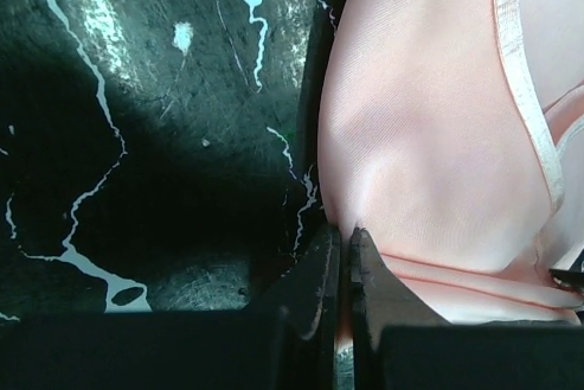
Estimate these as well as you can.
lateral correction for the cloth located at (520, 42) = right
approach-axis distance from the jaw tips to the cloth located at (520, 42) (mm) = 63
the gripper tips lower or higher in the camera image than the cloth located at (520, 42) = lower
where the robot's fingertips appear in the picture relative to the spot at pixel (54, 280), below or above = above
